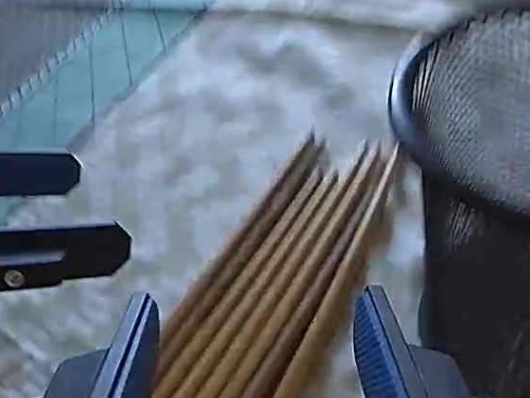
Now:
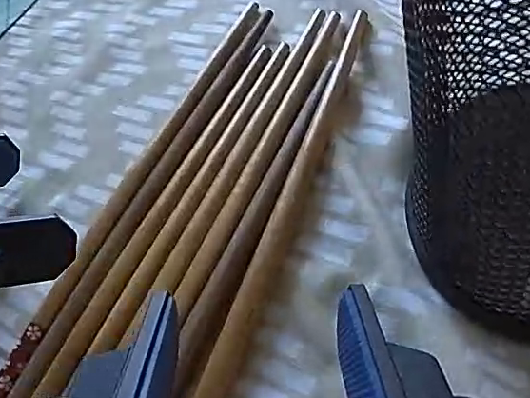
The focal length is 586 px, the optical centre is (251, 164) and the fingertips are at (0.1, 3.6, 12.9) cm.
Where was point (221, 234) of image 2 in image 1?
[275, 326]
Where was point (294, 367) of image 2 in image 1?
out of view
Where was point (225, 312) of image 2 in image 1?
[276, 385]
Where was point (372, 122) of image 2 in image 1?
[399, 245]
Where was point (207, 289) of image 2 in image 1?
[263, 368]
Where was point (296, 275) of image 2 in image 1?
[331, 363]
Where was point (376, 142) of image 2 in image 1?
[401, 263]
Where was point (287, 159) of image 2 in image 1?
[331, 270]
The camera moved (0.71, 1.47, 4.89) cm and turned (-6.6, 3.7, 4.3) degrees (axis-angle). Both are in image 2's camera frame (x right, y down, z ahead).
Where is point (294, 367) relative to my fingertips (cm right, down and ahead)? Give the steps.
Match in image 1: out of view, so can't triangulate
Depth ≈ 13.2 cm
Right of the camera ≈ 1.0 cm
Down from the camera ≈ 4.8 cm
From the fingertips = (right, down, depth) − fingertips = (1.0, 4.8, 13.2) − (0.1, 3.6, 12.9) = (0.9, 1.2, 0.3) cm
Is that point where the fingertips would close? maybe
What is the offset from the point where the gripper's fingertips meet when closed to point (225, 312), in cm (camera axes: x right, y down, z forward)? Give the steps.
Match in image 1: (276, 385)
Lens distortion: too large to triangulate
Depth ≈ 14.5 cm
Right of the camera = (x − centre x) × depth / focal length = (225 − 251) × 14.5 / 586 = -0.6 cm
Down from the camera = (y − centre y) × depth / focal length = (312 − 164) × 14.5 / 586 = 3.7 cm
From the fingertips = (right, down, depth) − fingertips = (-0.6, 3.7, 14.5) − (0.1, 3.6, 12.9) = (-0.7, 0.1, 1.6) cm
Is that point where the fingertips would close? maybe
